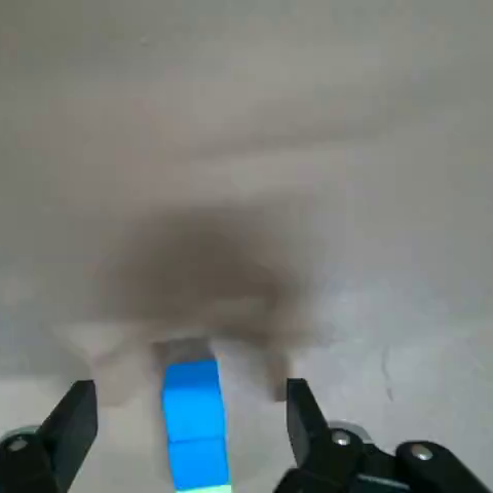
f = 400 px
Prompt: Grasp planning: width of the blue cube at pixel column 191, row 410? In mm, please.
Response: 20 millimeters

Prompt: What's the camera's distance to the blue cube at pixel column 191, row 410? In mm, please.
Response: 136 millimeters

